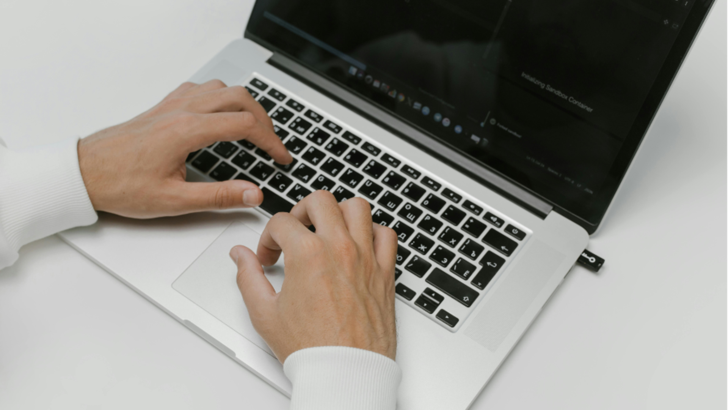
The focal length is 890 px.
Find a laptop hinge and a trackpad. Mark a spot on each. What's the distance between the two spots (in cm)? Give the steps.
Laptop hinge: pixel (414, 135), depth: about 74.7 cm
Trackpad: pixel (223, 283), depth: about 65.7 cm
Difference in the image plane: about 18.7 cm
Depth difference = 74.7 - 65.7 = 9.0 cm
Total distance = sqrt(difference in the image plane^2 + depth difference^2) = sqrt(18.7^2 + 9.0^2) = 20.8 cm
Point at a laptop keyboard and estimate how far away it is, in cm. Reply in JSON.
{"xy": [394, 194], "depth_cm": 70.3}
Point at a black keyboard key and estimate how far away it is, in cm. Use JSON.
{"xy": [452, 287], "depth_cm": 65.9}
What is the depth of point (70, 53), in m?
0.810
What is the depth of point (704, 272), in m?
0.707
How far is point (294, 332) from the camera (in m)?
0.599
